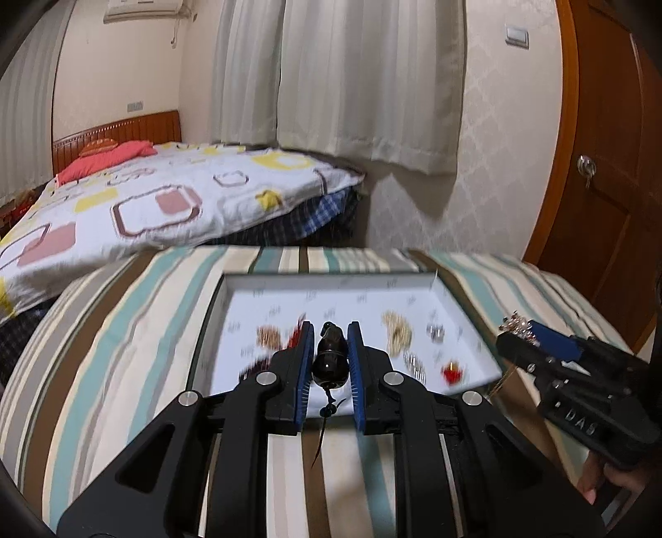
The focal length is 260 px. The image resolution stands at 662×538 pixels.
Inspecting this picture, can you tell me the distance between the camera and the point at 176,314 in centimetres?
29.6

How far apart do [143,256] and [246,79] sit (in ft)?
3.799

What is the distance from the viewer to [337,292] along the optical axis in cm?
37.1

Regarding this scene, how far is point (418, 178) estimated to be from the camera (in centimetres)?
87.6

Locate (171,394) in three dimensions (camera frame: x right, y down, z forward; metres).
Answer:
(-0.163, 0.130, 0.199)

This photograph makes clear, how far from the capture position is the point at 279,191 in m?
0.762

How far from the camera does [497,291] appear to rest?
1.301 feet

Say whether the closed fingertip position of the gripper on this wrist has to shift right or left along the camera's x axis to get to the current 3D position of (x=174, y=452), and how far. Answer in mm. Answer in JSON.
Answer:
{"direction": "left", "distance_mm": 38}

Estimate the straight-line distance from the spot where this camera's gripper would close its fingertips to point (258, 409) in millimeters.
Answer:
72

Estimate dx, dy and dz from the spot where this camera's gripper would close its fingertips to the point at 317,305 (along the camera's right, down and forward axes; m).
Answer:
(-0.019, 0.017, 0.214)

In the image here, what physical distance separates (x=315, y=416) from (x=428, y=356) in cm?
16.2

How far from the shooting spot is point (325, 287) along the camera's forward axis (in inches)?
14.42

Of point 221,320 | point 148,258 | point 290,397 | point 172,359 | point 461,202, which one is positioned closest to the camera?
point 290,397

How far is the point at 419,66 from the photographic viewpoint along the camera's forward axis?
1.922 feet

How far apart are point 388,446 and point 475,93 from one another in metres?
0.960

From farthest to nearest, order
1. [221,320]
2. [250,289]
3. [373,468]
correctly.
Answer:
[250,289], [221,320], [373,468]

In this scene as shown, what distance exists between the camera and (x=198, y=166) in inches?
34.84

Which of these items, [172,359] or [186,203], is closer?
[172,359]

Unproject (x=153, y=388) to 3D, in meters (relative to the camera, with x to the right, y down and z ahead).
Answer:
(-0.188, 0.128, 0.198)

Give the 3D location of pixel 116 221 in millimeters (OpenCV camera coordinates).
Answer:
(-537, -113, 462)

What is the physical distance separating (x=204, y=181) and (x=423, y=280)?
0.704 m

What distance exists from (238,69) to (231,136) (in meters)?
0.420

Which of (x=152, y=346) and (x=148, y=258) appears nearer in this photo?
(x=152, y=346)

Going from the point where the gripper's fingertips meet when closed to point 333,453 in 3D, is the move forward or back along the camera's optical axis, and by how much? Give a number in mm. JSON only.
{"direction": "forward", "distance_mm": 47}

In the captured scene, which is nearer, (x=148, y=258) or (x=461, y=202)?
(x=148, y=258)

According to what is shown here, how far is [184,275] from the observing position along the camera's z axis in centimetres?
37.2

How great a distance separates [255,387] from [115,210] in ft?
2.364
